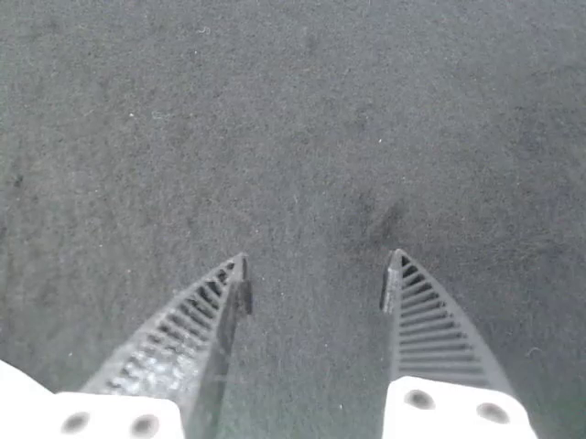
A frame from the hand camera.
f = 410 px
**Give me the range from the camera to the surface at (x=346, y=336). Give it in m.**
0.17

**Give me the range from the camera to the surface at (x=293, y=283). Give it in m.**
0.18

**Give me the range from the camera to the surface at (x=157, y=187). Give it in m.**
0.20

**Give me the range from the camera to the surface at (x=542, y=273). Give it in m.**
0.16

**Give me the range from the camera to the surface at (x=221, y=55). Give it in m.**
0.21

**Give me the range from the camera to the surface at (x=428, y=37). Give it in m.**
0.20

